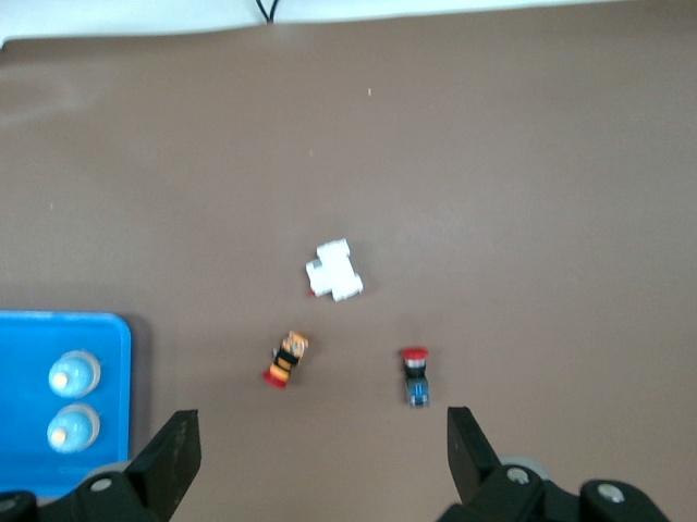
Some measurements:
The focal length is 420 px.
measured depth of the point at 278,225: 63.0 cm
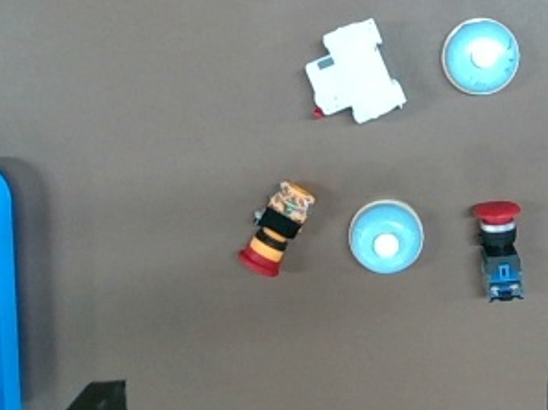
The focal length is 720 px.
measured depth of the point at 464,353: 62.6 cm
